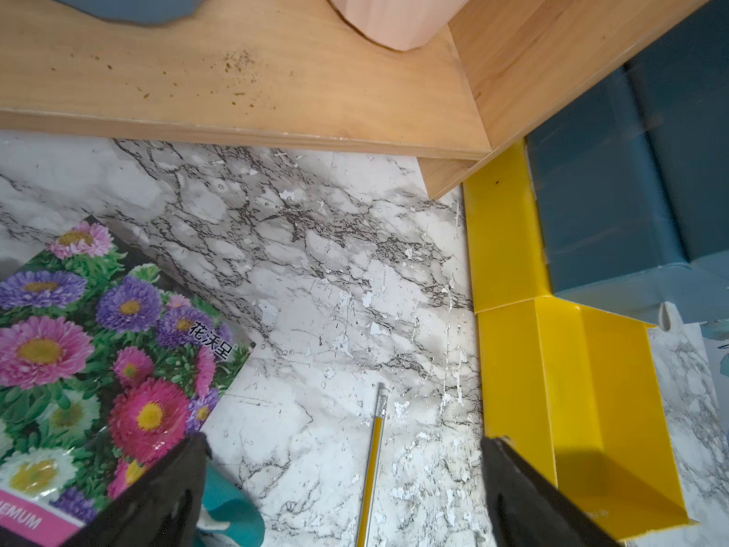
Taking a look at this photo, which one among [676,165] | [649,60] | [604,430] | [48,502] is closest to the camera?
[48,502]

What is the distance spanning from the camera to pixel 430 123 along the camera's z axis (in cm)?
23.2

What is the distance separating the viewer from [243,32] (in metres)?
0.168

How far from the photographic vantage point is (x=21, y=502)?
0.368ft

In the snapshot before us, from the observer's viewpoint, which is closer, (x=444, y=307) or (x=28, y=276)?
(x=28, y=276)

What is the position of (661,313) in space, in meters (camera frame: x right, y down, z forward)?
(0.229, 0.029, 0.256)

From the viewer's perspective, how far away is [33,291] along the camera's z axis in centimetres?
13.3

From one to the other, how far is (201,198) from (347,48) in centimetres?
13.8

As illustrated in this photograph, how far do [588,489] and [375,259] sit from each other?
307 mm

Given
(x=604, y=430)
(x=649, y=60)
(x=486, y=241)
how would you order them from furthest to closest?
(x=604, y=430)
(x=486, y=241)
(x=649, y=60)

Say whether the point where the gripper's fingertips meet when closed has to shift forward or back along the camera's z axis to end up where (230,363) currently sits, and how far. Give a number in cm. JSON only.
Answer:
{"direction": "forward", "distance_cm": 8.1}

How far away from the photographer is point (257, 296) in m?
0.207

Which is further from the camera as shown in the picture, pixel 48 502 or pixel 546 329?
pixel 546 329

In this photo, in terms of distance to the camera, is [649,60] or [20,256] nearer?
[20,256]

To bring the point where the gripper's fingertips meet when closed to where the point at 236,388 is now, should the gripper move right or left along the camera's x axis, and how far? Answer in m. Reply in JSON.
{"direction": "left", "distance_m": 0.073}

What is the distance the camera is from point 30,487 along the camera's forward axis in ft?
0.376

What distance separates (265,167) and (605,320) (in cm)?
39.5

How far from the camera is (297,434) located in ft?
0.642

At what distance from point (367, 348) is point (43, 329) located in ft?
0.620

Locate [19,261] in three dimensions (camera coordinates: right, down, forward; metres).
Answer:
(-0.181, -0.006, 0.146)

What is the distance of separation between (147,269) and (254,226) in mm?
75

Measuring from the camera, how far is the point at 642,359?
1.104ft

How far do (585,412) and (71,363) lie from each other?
448 mm

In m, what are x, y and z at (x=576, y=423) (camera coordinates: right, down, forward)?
(0.222, 0.148, 0.339)

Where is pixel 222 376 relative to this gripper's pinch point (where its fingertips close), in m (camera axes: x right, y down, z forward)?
(-0.075, 0.004, 0.076)

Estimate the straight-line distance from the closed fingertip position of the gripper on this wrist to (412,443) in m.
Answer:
0.165

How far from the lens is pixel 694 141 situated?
0.193 meters
